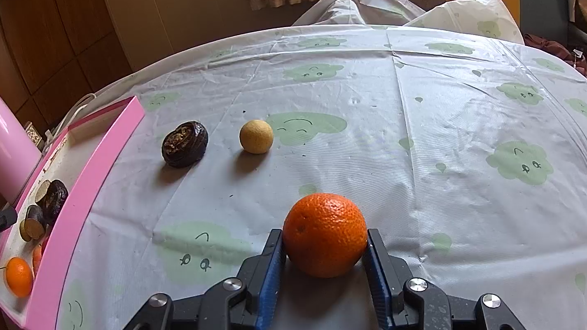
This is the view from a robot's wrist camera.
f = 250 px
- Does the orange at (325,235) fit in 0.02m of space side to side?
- nope
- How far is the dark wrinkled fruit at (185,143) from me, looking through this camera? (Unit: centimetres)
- approximately 17.7cm
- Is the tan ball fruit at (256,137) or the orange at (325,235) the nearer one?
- the orange
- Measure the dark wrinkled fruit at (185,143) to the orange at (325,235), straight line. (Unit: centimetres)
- approximately 14.2cm
